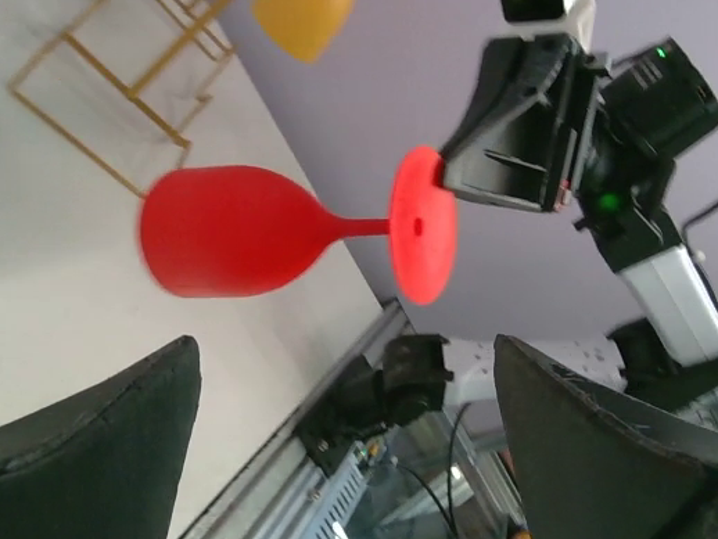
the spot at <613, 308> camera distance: 82.2 cm
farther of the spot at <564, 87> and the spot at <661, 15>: the spot at <661, 15>
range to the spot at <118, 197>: 51.9 cm
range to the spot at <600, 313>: 83.1 cm
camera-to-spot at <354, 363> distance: 72.9 cm
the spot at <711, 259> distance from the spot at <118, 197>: 74.9 cm
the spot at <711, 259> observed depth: 73.6 cm
